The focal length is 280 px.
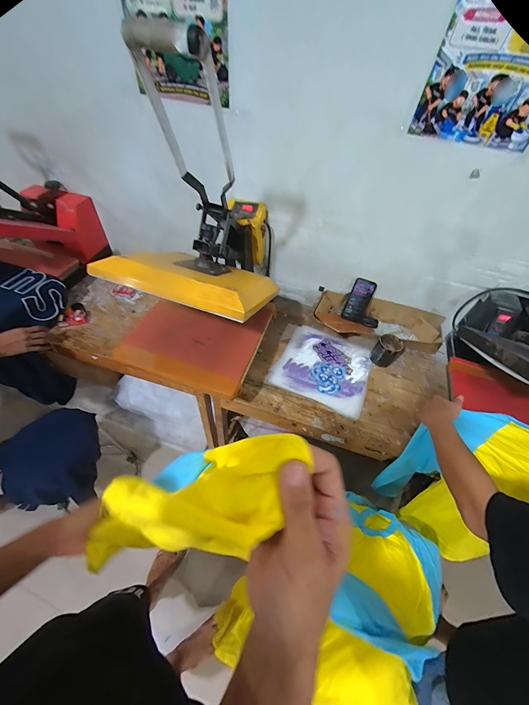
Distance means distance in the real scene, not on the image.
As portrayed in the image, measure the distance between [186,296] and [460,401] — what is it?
2.548ft

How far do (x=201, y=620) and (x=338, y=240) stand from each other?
154.5 cm

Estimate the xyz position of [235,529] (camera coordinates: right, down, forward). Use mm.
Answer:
(-21, 124, 197)

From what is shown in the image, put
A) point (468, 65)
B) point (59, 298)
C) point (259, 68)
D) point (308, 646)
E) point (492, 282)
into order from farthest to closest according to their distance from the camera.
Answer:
point (59, 298) → point (492, 282) → point (259, 68) → point (468, 65) → point (308, 646)

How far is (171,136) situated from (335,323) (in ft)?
2.67

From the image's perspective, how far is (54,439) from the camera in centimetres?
114.4

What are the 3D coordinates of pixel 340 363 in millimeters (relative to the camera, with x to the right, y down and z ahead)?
(279, 40, 1029)

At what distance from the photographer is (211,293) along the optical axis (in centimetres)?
60.7

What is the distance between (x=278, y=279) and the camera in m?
1.16

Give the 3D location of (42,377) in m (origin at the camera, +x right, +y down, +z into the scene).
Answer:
(-0.912, 0.104, 1.154)

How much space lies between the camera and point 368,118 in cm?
112.8

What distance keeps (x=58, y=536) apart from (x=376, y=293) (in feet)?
3.71

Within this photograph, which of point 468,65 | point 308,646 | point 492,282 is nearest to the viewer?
point 308,646

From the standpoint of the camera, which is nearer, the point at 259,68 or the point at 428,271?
the point at 259,68

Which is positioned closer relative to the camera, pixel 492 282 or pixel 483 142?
pixel 483 142

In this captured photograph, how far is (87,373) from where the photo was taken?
157.8 centimetres

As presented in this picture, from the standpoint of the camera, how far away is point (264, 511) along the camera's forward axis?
0.642 ft

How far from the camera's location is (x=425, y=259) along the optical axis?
0.97 metres

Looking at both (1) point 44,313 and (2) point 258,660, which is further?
(1) point 44,313

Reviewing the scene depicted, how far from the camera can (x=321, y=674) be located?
2.244 feet

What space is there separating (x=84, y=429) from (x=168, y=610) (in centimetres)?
77.8

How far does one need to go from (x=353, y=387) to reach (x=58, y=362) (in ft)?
4.85

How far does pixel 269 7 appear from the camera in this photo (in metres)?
0.74
